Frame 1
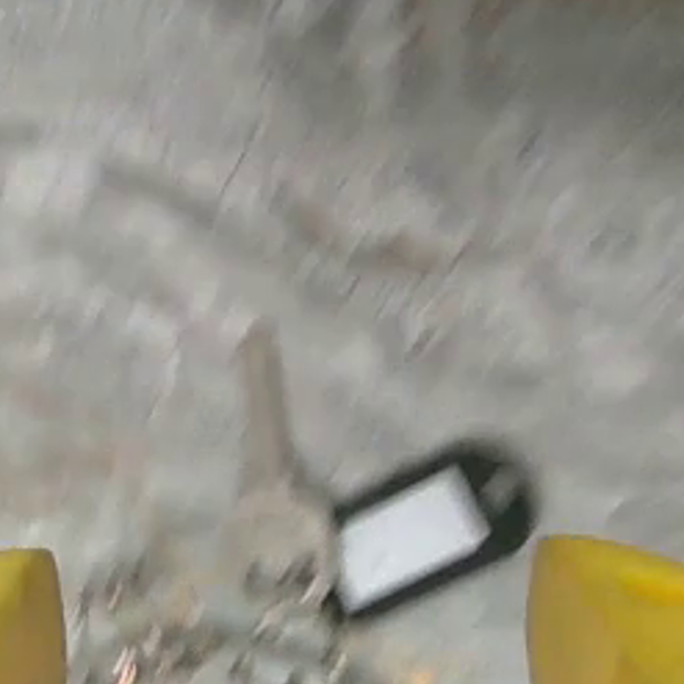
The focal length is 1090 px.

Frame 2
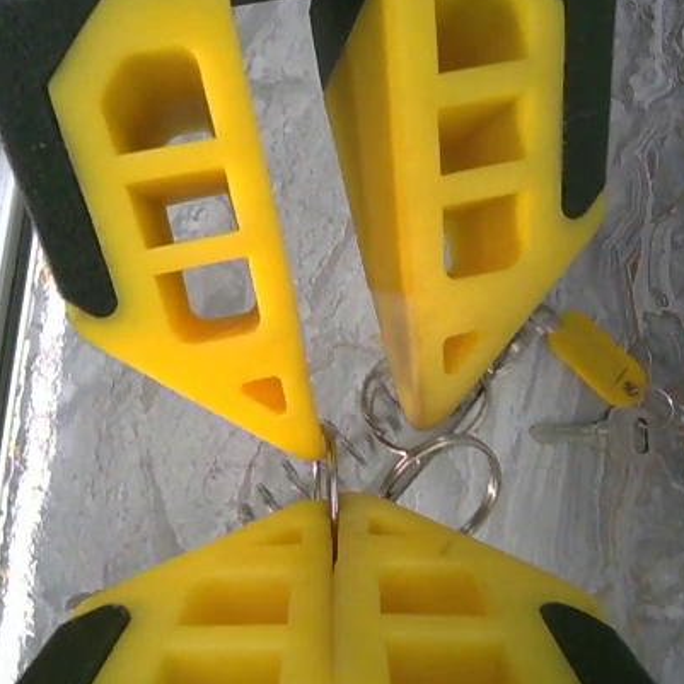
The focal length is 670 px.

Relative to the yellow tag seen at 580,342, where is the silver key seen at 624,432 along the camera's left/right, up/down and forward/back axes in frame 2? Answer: right: 1.7 cm, then down: 3.8 cm, then back: 0.5 cm
